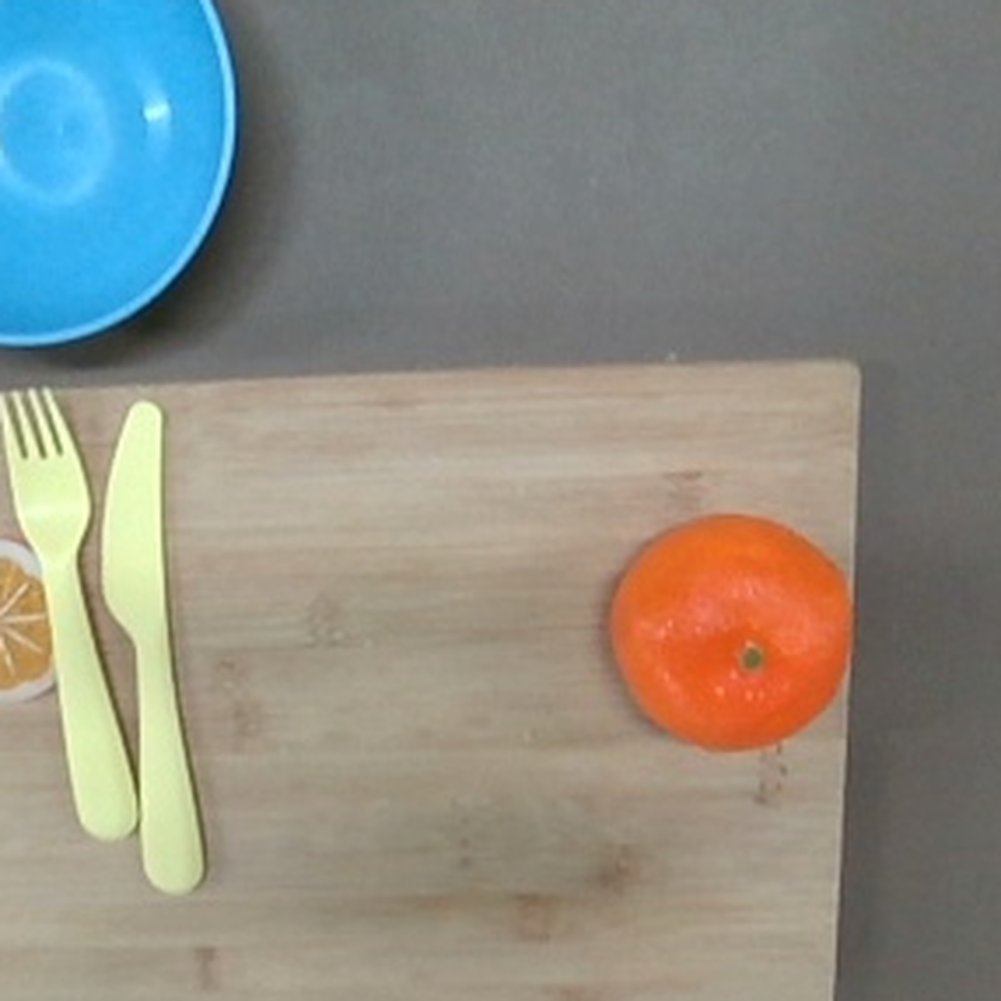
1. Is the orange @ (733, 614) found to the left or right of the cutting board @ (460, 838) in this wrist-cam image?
Right.
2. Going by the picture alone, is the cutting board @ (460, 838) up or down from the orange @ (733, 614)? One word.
Down.
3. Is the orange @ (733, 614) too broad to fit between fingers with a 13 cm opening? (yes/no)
No.
